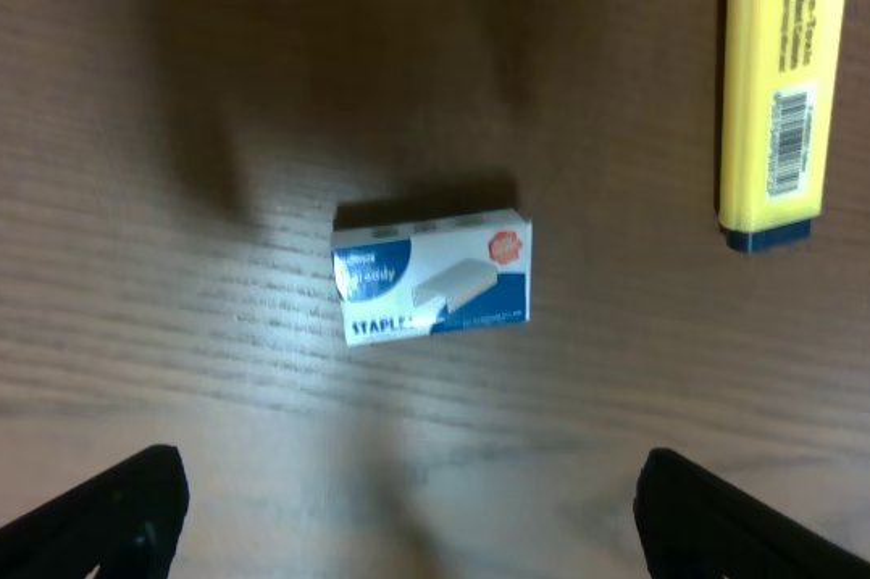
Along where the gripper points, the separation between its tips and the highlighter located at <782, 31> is 6.7 centimeters.
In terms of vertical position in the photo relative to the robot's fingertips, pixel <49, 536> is further down.
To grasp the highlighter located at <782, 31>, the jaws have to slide right.
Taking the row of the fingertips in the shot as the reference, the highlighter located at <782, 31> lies above it.
